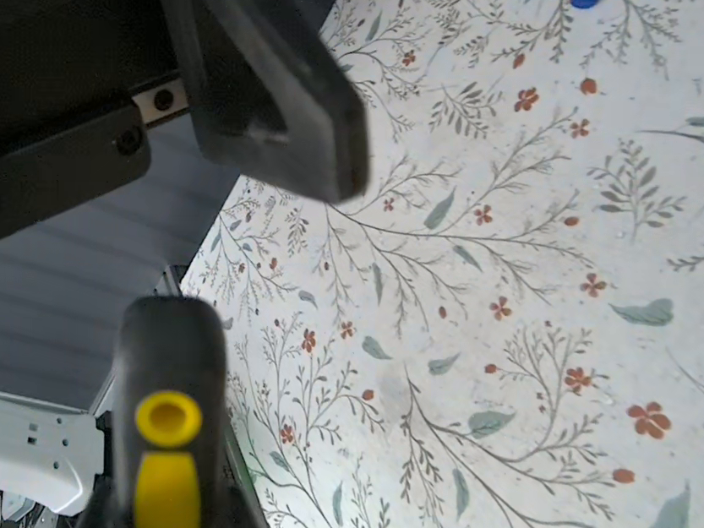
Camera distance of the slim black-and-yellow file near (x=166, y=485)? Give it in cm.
Approx. 7.7 centimeters.

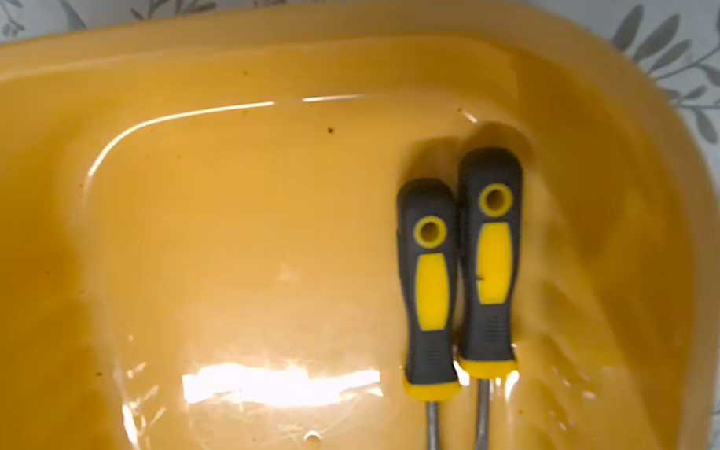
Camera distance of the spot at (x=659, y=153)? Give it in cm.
Approx. 8.7 centimeters.

